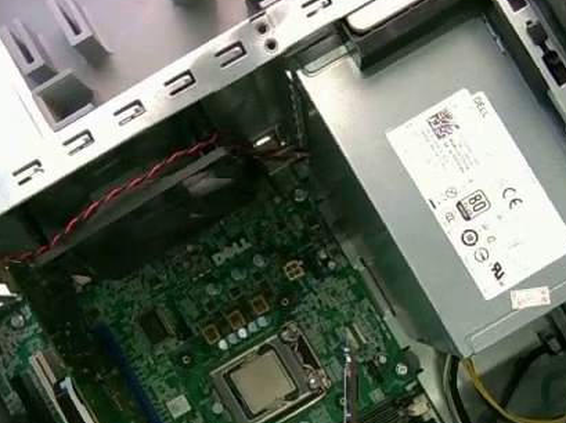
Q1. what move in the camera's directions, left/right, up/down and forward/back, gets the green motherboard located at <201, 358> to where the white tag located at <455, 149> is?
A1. Right 130 mm, up 99 mm and back 140 mm.

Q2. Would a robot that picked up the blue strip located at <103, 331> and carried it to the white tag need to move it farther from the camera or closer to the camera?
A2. Closer.

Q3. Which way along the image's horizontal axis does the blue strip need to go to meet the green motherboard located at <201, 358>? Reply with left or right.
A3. Right.

